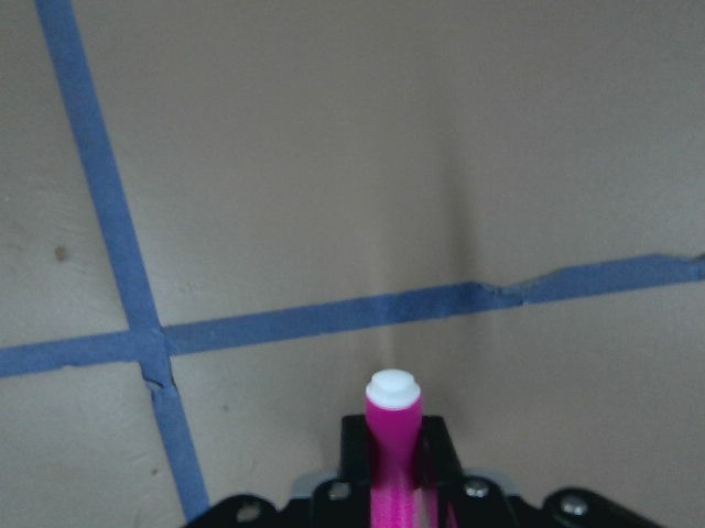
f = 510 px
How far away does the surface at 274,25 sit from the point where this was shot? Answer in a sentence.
The surface at 274,25 appears at a camera distance of 0.137 metres.
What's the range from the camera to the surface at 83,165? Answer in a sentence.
The depth of the surface at 83,165 is 0.148 metres.
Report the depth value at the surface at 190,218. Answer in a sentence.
From where the picture was taken, the surface at 190,218 is about 0.151 metres away.
